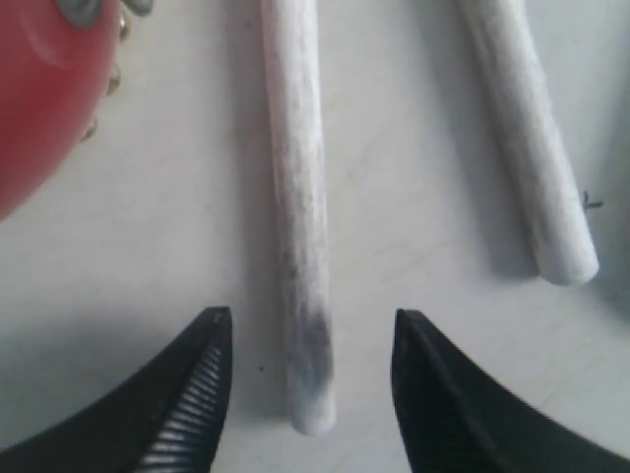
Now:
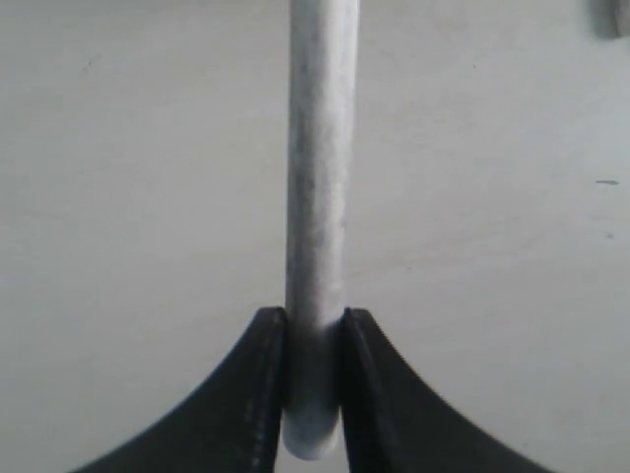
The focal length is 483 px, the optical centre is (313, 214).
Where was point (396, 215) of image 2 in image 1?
out of view
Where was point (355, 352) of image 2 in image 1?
on the gripper
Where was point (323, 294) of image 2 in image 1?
moved
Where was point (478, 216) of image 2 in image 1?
out of view
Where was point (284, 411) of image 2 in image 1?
on the gripper
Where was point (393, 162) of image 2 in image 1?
out of view
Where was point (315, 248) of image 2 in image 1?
moved
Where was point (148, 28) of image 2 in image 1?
out of view
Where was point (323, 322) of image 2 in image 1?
moved
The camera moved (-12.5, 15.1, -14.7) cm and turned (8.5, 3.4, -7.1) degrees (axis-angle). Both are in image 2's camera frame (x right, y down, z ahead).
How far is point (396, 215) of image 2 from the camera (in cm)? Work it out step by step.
Same point in image 1: out of view, so can't triangulate
Estimated depth ≈ 28.4 cm
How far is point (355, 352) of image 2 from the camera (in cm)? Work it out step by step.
Same point in image 1: it moves with the camera, so can't triangulate
Estimated depth ≈ 9.4 cm
